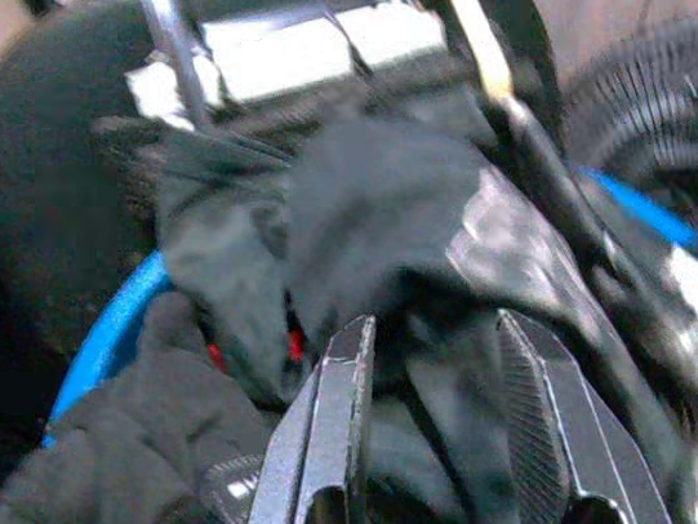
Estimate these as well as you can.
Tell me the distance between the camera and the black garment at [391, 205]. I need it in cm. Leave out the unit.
18.2
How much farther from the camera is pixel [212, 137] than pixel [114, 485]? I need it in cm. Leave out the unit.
12.2
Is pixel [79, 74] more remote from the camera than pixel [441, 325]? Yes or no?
Yes.
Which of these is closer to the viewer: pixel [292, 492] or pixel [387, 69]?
pixel [292, 492]
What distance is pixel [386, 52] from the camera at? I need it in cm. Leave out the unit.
30.8
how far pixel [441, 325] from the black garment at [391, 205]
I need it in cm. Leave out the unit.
4.8
